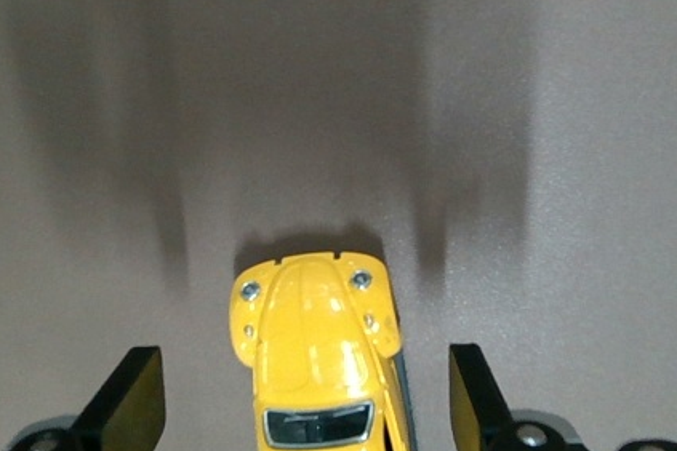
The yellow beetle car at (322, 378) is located 1.2 cm from the end effector's fingertips.
